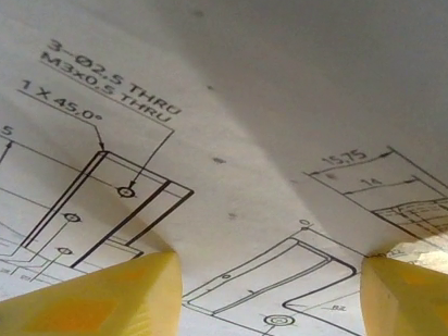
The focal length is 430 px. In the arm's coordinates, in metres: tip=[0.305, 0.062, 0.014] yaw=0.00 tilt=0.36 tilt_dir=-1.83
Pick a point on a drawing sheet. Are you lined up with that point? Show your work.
Drawing sheet: at (276, 72)
Where the gripper would land: (272, 270)
Error right in the image ≈ 0.000 m
Error up in the image ≈ 0.053 m
Image right, in the arm's axes = (cos(yaw), sin(yaw)) = (cos(0.00), sin(0.00)) = (1.000, 0.000)
Image up, in the arm's axes = (-sin(yaw), cos(yaw)) = (0.000, 1.000)
Move = error right × image right + error up × image up = 0.000 × (1.000, 0.000) + 0.053 × (0.000, 1.000) = (0.000, 0.053) m
New position = tip + move = (0.305, 0.062) + (0.000, 0.053) = (0.305, 0.115) m
Length of the move = √(0.000² + 0.053²) = 0.053 m
Lined up (within 0.02 m)? 0.053 ≥ 0.02, so no
